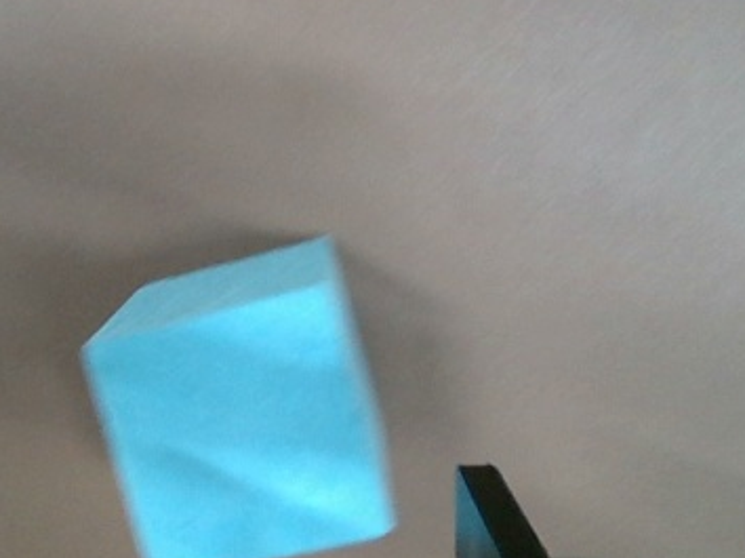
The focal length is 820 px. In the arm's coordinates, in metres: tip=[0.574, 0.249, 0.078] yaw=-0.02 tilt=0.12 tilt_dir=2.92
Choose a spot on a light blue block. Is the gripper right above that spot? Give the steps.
Light blue block: at (228, 373)
Going straight down, the gripper lands at: (234, 437)
Gap right in the image ≈ -0.001 m
Gap up in the image ≈ 0.015 m
Image right, in the arm's axes = (cos(yaw), sin(yaw)) = (cos(-0.02), sin(-0.02)) = (1.000, -0.020)
Image up, in the arm's axes = (-sin(yaw), cos(yaw)) = (0.020, 1.000)
Move = gap right · image right + gap up · image up = -0.001 · (1.000, -0.020) + 0.015 · (0.020, 1.000) = (-0.001, 0.015) m
Goal = tip + move = (0.574, 0.249) + (-0.001, 0.015) = (0.573, 0.264) m
Distance to move = √((-0.001)² + 0.015²) = 0.015 m
Lined up (within 0.02 m)? 0.015 < 0.02, so yes
